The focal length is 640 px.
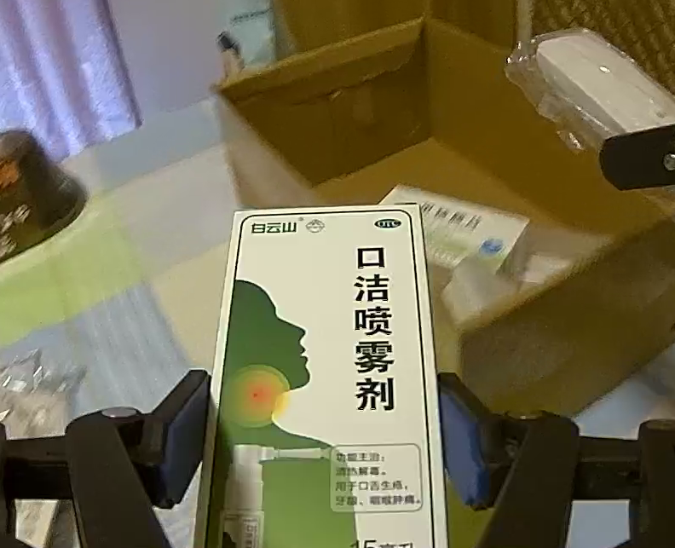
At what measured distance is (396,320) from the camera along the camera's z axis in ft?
0.504

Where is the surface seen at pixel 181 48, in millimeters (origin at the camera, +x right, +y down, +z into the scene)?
(-273, -392, 1039)

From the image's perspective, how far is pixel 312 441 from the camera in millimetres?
136

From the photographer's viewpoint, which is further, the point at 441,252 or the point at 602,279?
the point at 441,252

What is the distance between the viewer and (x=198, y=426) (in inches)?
5.16

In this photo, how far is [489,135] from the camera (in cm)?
53.3

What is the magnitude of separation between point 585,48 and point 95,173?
0.569 meters

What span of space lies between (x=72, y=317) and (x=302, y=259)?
38.1 centimetres

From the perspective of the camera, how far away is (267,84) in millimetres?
502

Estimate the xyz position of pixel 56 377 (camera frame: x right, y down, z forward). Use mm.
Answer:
(-207, 79, 436)

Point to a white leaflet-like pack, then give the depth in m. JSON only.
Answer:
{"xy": [468, 233], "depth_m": 0.460}

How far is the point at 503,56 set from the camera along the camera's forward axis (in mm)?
463

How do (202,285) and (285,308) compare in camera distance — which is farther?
(202,285)

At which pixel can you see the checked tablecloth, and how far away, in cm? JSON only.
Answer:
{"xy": [57, 299], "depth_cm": 50.5}

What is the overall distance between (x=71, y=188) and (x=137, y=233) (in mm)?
107

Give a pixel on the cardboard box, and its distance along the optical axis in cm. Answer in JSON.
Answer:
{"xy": [339, 112], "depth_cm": 54.8}

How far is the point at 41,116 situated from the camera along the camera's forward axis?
1.407 meters

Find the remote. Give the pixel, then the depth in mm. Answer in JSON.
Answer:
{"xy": [620, 95], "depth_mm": 207}

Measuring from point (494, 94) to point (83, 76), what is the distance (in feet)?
4.029

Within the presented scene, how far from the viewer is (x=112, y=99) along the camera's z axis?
1481 millimetres

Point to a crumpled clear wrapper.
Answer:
(29,391)
